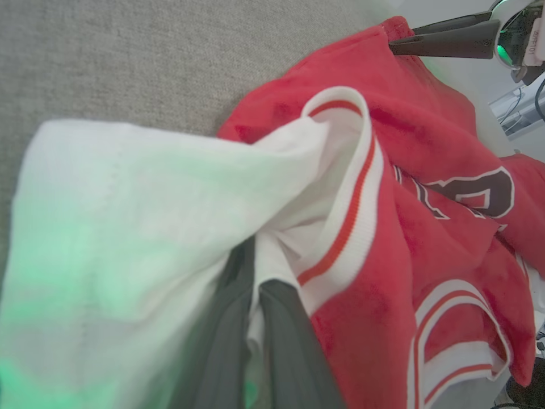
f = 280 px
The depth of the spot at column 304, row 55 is 14.4 centimeters.
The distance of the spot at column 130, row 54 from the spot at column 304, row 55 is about 8.9 centimeters.
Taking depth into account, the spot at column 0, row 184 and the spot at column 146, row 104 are 4.6 centimeters apart.
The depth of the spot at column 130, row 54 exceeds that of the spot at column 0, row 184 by 2.7 centimeters.
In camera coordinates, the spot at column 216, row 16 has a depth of 11.8 centimeters.
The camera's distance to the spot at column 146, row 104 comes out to 8.9 centimeters.
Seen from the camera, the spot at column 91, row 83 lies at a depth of 8.1 centimeters.
